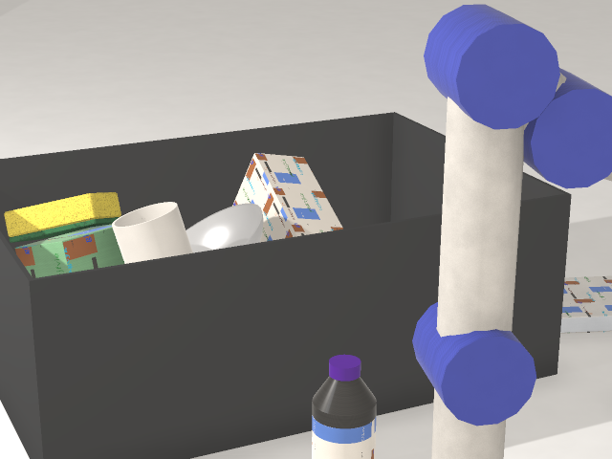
I need the depth offset of point (x=163, y=43) relative to the bottle at (x=343, y=413), please.
Options: 52 ft | 27 ft | 7 ft | 14 ft
7 ft

What distance separates the bottle at (x=343, y=413) from point (x=523, y=321)?
Options: 1 ft | 2 ft
1 ft

how far away is point (x=79, y=393) from the sponge at (x=62, y=216)
1 ft

Work out how far the sponge at (x=62, y=216) is from the camera's viewpoint.
Options: 3 ft | 5 ft | 7 ft | 2 ft
5 ft

I'm trying to tell which is farther from the camera, point (x=536, y=10) or point (x=557, y=276).
Options: point (x=536, y=10) | point (x=557, y=276)
point (x=536, y=10)

depth of point (x=389, y=292)
Options: 2 ft | 4 ft
4 ft

